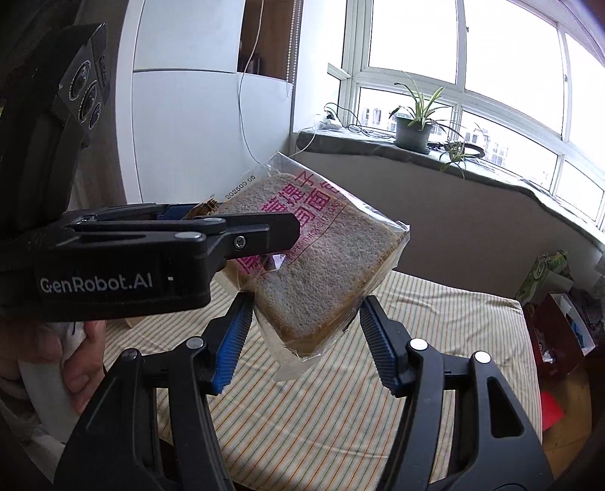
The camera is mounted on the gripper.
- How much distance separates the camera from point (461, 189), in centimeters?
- 62.8 cm or so.
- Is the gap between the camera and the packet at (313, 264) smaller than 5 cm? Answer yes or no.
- no
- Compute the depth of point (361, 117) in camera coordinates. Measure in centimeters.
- About 136.8 cm.
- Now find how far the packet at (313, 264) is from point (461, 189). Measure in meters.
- They're about 0.753 m apart.
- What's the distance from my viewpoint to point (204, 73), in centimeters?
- 41.0 cm.
